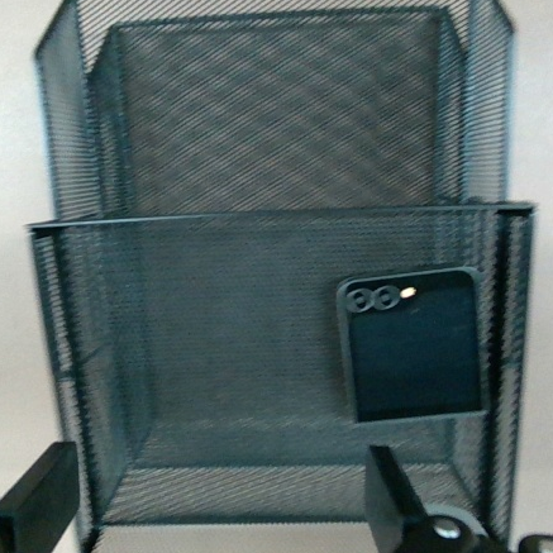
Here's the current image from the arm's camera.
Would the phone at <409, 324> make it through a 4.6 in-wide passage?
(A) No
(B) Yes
(B) Yes
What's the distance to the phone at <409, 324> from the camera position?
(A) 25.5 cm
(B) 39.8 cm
(A) 25.5 cm
